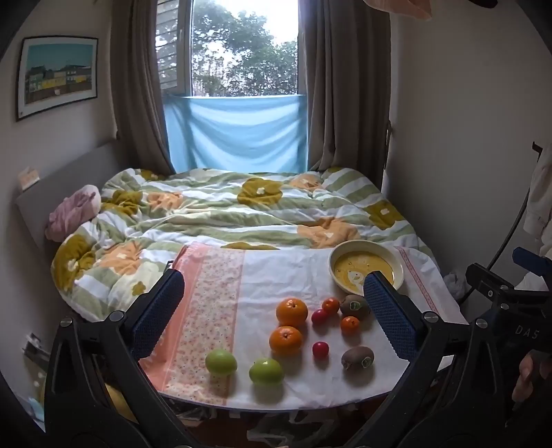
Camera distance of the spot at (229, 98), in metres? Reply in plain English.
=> The depth of the spot at (229, 98) is 1.447 m.
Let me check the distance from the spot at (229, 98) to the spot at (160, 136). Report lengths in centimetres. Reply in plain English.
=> As the crow flies, the spot at (229, 98) to the spot at (160, 136) is 61.6 cm.
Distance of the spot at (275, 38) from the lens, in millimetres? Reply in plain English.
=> Relative to the camera, the spot at (275, 38) sits at a depth of 1235 mm.
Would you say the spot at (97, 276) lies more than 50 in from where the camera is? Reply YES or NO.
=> NO.
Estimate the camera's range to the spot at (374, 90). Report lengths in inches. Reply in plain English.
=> The spot at (374, 90) lies at roughly 47.3 in from the camera.
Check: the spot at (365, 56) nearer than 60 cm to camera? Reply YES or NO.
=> NO.
